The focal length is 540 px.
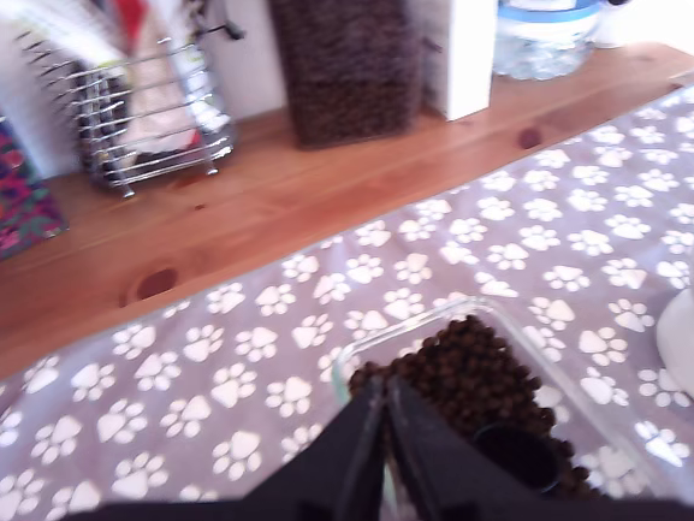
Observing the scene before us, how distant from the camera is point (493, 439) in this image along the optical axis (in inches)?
11.68

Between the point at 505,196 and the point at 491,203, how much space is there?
0.059 ft

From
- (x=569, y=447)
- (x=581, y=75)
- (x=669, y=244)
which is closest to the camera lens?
(x=569, y=447)

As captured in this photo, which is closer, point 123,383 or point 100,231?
point 123,383

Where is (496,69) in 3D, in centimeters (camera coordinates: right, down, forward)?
(18.8, -24.0, 68.8)

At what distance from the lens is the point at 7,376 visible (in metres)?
0.41

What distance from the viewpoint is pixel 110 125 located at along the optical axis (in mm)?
528

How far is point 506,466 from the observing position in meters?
0.29

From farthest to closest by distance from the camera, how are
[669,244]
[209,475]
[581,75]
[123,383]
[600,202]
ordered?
[581,75]
[600,202]
[669,244]
[123,383]
[209,475]

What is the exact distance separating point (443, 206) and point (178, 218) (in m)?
0.26

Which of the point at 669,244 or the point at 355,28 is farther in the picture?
the point at 355,28

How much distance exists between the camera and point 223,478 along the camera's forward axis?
33.7cm

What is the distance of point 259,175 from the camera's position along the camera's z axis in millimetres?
581

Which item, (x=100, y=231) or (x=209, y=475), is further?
(x=100, y=231)

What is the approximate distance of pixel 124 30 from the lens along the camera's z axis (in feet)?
1.56

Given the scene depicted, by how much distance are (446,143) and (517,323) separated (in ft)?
0.87

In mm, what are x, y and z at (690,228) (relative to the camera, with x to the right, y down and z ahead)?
(297, -28, 463)

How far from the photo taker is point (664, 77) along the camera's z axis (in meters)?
0.66

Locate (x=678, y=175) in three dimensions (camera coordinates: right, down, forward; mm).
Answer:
(318, -82, 515)

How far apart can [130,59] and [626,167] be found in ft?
1.55

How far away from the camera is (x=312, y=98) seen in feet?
1.85

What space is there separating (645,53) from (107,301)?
0.71m

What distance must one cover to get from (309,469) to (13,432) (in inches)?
14.46
